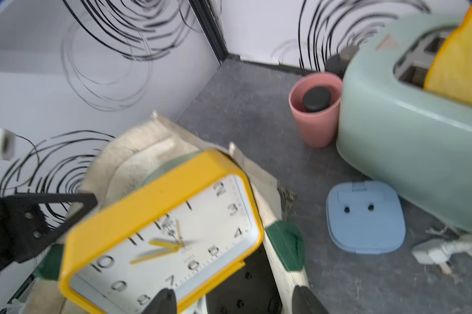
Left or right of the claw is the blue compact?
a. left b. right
b
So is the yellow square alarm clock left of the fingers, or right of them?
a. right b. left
b
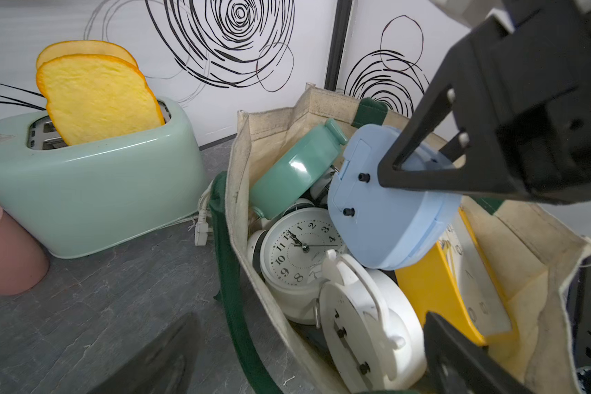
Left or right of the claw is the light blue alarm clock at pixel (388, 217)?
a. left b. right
b
